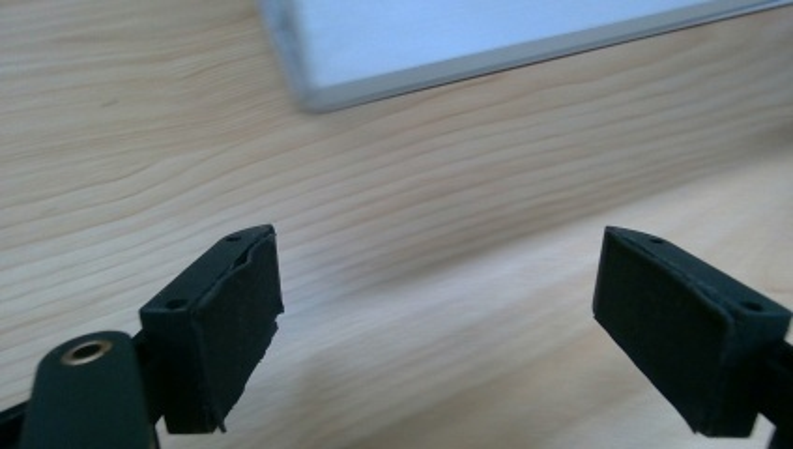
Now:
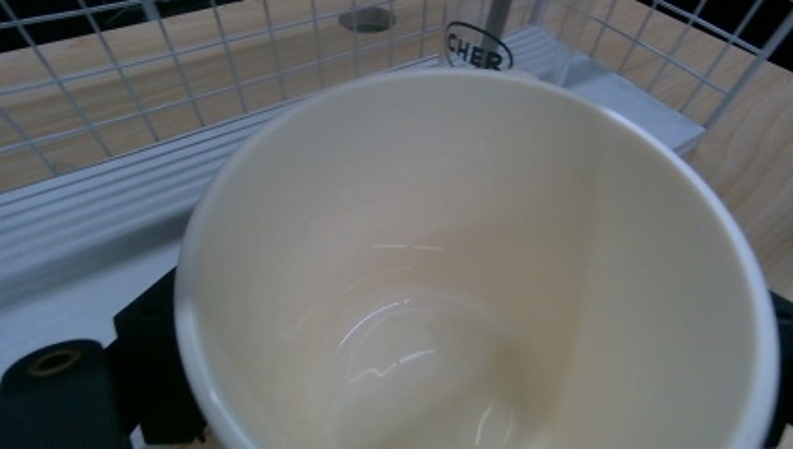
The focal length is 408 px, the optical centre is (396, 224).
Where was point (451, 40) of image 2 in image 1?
out of view
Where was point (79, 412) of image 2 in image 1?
on the gripper
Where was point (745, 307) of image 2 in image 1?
out of view
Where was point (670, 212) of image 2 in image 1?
out of view
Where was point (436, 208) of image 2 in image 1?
out of view
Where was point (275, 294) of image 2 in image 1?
out of view
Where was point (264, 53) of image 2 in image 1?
out of view
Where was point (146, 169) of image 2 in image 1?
out of view
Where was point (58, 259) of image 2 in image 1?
out of view
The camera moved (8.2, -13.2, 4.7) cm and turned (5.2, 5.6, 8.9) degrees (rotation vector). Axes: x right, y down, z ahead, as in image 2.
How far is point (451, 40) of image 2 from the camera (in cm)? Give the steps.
Same point in image 1: out of view, so can't triangulate
Depth by eye ≈ 20.4 cm
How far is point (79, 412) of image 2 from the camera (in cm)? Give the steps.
Same point in image 1: it moves with the camera, so can't triangulate
Depth by eye ≈ 5.1 cm
